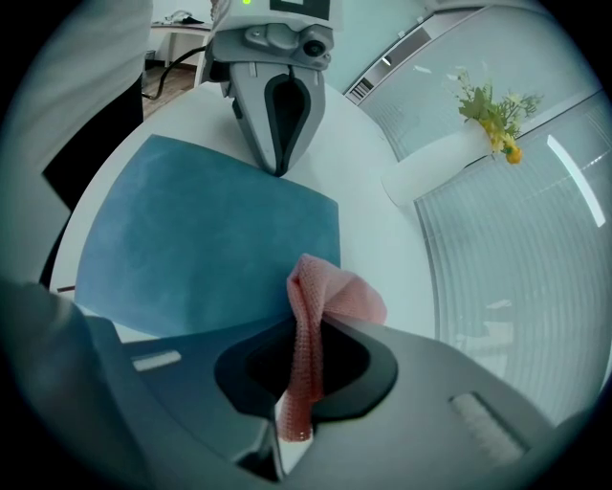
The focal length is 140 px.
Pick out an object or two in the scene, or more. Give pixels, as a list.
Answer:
- pink mesh cloth [324,292]

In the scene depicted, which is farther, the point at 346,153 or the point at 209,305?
the point at 346,153

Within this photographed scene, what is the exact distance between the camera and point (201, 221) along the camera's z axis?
9.0 cm

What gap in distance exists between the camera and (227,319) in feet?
0.262

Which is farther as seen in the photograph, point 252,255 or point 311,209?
point 311,209

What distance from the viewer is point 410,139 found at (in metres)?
0.487

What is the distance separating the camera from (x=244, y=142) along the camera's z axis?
0.139 metres

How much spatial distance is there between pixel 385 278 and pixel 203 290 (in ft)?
0.721

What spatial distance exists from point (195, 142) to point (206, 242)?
4.40 inches

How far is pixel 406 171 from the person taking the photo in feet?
0.855

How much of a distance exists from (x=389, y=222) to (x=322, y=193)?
0.163 metres

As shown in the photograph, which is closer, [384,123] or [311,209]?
[311,209]

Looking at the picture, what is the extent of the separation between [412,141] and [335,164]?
0.580 m

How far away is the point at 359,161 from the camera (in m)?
0.278

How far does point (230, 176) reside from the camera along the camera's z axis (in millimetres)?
113

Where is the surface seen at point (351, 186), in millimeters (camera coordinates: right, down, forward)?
(72, -88, 223)

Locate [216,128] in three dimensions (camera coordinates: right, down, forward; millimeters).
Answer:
(-103, -127, 125)

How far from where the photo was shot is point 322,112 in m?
0.122
